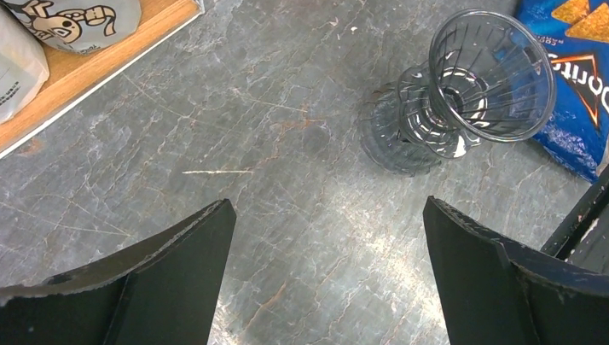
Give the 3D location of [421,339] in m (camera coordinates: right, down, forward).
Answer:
(0.125, 0.178, 0.387)

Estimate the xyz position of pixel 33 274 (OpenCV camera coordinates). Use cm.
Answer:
(-23.6, 8.9, 34.1)

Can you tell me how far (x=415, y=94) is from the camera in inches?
11.82

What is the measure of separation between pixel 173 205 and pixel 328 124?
0.594ft

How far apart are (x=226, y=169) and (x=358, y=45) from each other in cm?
21.3

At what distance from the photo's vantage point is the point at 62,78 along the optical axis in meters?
0.360

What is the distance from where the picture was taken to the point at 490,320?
0.087 m

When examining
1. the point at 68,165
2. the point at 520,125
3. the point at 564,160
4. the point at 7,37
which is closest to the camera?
the point at 520,125

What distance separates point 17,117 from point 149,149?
113mm

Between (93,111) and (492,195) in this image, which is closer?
(93,111)

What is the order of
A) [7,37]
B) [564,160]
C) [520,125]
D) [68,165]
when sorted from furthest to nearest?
[564,160] → [68,165] → [7,37] → [520,125]

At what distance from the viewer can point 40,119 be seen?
0.351m

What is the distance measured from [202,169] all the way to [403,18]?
304mm

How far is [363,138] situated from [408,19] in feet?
0.584

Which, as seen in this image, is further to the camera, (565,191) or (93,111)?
(565,191)

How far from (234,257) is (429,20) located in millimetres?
371

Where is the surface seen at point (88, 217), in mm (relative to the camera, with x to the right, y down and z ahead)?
(-199, 41, 355)

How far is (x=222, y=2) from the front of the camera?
413mm

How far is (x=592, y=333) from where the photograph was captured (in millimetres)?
52

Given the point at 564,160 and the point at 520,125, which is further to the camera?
the point at 564,160

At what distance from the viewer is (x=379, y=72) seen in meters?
0.432

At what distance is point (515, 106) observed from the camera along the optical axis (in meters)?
0.279

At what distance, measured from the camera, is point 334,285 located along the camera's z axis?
38.2 centimetres
